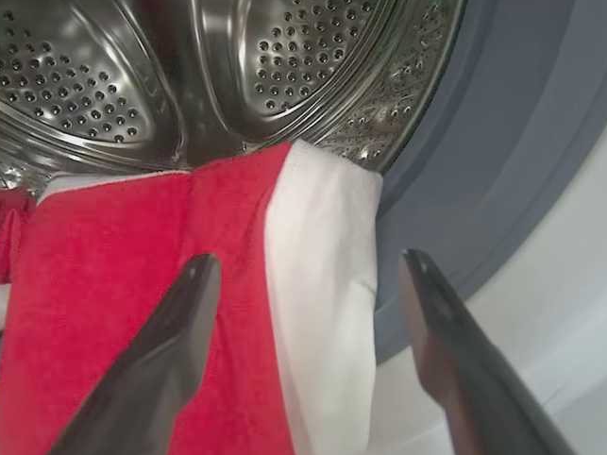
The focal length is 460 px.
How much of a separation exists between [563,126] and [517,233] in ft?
0.13

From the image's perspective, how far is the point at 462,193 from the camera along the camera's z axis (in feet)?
0.48

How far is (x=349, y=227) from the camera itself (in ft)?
0.54

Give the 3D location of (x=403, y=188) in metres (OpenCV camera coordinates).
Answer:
(0.039, -0.015, 0.178)

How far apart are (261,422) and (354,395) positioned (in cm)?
3.1

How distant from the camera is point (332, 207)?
159mm

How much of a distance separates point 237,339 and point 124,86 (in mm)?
367

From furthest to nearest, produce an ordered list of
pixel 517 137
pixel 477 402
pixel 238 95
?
pixel 238 95
pixel 517 137
pixel 477 402

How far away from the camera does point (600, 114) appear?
120 millimetres

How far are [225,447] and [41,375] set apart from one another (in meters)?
0.08

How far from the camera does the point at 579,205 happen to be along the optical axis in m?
0.15

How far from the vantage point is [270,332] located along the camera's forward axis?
5.67 inches

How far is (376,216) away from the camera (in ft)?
0.62

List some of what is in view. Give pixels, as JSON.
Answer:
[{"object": "clothes", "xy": [113, 295]}, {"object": "steel drum", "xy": [15, 32]}]

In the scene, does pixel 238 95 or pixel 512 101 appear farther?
pixel 238 95

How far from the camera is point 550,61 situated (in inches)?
4.31

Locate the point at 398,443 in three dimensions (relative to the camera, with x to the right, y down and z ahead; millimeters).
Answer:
(46, 105, 232)
